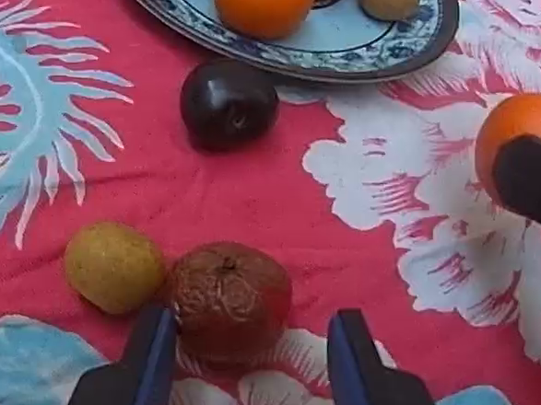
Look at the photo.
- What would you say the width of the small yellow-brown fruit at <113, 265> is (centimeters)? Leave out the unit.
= 2.4
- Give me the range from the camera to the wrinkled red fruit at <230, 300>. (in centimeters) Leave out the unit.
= 12.2
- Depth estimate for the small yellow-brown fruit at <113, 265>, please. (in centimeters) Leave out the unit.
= 12.5
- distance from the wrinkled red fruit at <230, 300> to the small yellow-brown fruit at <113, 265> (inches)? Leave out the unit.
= 1.1
